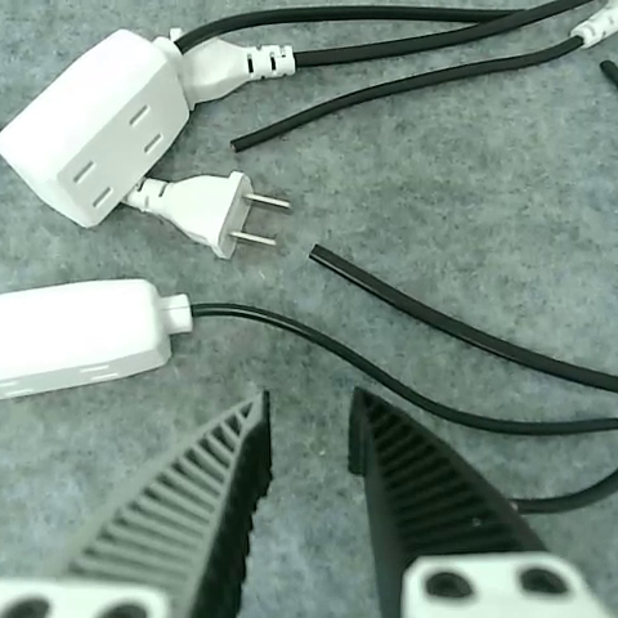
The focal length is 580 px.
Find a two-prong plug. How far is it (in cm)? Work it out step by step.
Pixel: (209, 206)
Opposite edges: (190, 237), (224, 178)
Apparent size = √((224 - 190)² + (237 - 178)²) = 68 px
True size ≈ 2.0 cm
Depth = focal length × true size / apparent size = 580 × 2.0 / 68 = 17.1 cm
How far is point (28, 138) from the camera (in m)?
0.151
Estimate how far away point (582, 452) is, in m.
0.170
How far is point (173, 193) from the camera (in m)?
0.175
